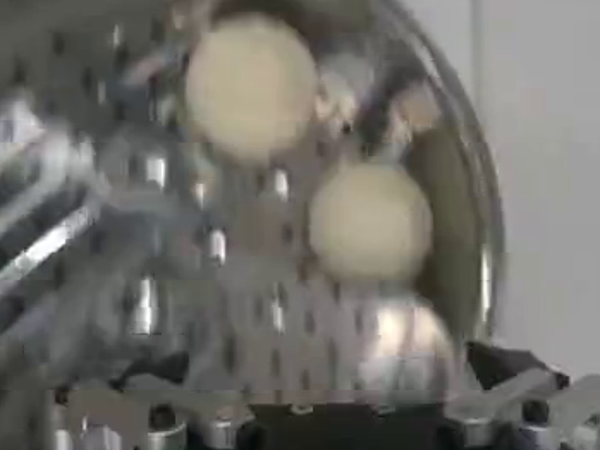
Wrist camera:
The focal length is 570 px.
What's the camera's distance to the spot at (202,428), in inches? Roughly 5.1 in.
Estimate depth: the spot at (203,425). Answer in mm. Somewhere near 131 mm.
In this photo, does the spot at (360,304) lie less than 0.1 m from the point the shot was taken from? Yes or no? No
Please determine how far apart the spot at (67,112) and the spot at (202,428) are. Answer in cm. Around 21.9 cm, point to point.
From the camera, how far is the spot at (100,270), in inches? The camera is 11.4 in from the spot at (100,270).
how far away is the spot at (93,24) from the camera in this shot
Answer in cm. Looks like 30.7 cm.
